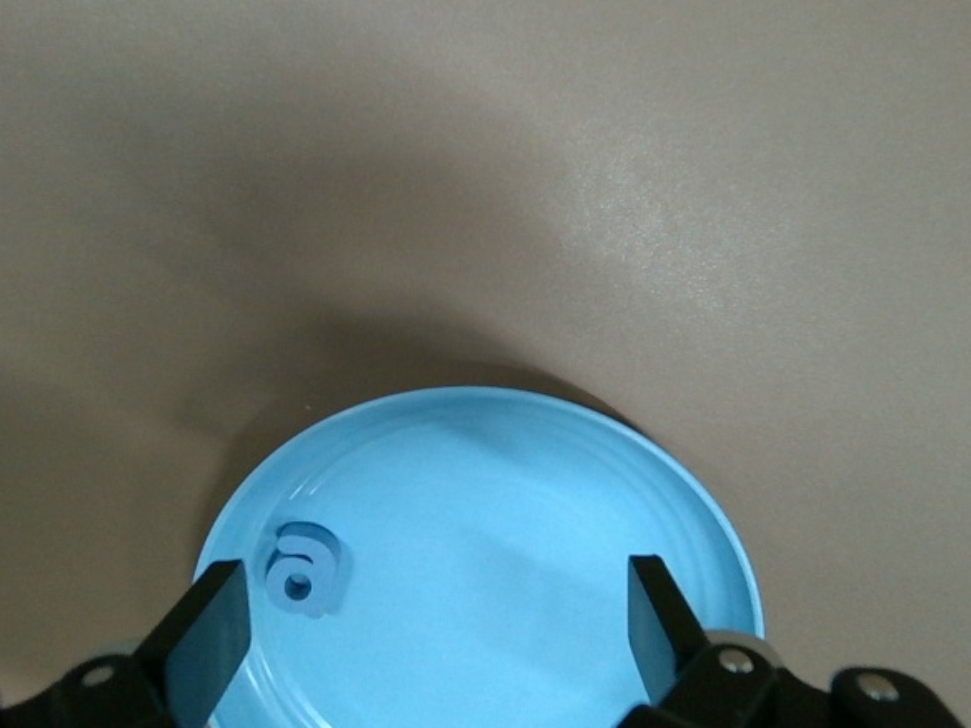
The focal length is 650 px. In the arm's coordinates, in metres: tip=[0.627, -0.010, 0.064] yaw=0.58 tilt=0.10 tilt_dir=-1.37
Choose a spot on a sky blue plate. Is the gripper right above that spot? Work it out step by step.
Sky blue plate: pixel (512, 495)
Where the gripper would land: (455, 464)
Offset right in the image ~ 0.020 m
Offset up in the image ~ -0.012 m
Image right, in the arm's axes = (cos(yaw), sin(yaw)) = (cos(0.58), sin(0.58)) = (0.836, 0.548)
Image up, in the arm's axes = (-sin(yaw), cos(yaw)) = (-0.548, 0.836)
Move = offset right * image right + offset up * image up = 0.020 * (0.836, 0.548) + (-0.012) * (-0.548, 0.836) = (0.023, 0.001) m
New position = tip + move = (0.627, -0.010) + (0.023, 0.001) = (0.650, -0.009) m
Length of the move = sqrt(0.023**2 + 0.001**2) = 0.023 m
Lined up (within 0.02 m)? 0.023 >= 0.02, so no
